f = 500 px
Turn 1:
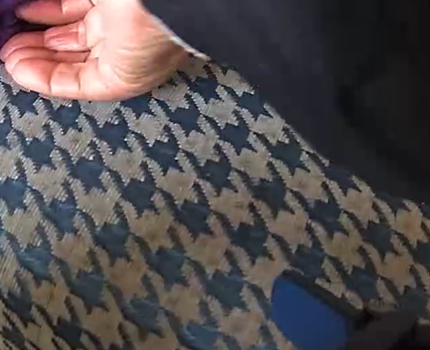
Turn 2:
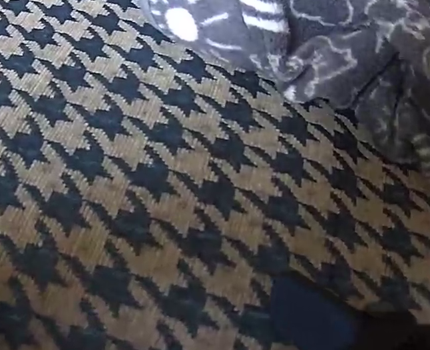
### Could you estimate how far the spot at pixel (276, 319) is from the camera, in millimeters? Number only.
139

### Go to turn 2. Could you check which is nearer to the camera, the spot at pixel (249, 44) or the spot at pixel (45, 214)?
spot at pixel (45, 214)

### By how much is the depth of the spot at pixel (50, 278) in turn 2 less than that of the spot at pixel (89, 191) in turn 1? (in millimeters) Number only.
51

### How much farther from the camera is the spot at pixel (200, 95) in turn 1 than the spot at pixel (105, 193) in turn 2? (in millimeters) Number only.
61

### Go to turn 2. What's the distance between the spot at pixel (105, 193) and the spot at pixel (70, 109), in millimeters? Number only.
43

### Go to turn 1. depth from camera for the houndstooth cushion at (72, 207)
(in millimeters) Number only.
194

